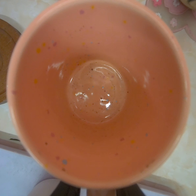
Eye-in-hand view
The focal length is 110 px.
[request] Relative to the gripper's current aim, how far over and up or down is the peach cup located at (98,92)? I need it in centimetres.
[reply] 0.4 to the right, 3.0 up
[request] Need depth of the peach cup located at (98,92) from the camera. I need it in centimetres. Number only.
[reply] 13.0
